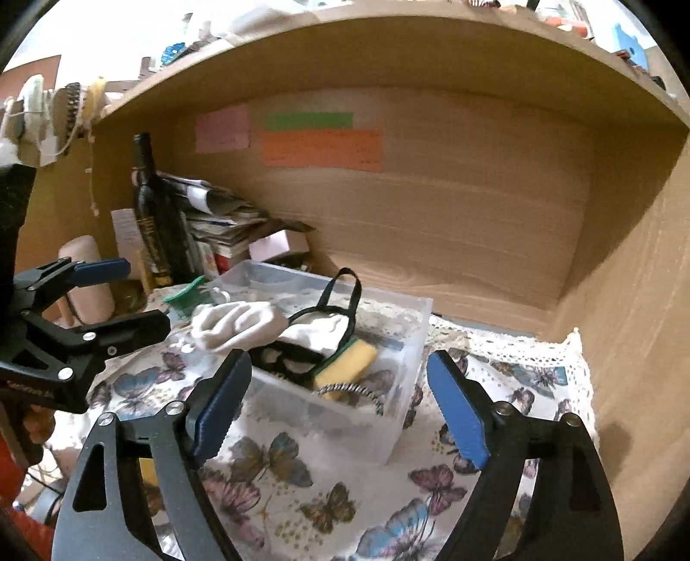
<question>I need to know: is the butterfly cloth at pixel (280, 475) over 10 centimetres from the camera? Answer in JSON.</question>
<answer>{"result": true}</answer>
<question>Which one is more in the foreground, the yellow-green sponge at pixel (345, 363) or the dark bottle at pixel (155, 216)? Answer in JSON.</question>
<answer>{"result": "yellow-green sponge"}</answer>
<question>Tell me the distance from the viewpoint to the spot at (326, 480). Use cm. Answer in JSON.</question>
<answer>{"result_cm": 17.8}</answer>
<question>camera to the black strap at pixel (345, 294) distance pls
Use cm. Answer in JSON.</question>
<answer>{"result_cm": 31.6}</answer>
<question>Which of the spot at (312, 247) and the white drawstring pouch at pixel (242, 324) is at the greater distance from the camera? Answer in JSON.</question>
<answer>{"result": "spot at (312, 247)"}</answer>
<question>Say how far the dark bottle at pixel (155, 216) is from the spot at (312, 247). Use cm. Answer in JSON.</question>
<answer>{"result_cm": 26.5}</answer>
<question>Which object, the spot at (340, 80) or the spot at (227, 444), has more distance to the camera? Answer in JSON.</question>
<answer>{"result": "spot at (340, 80)"}</answer>
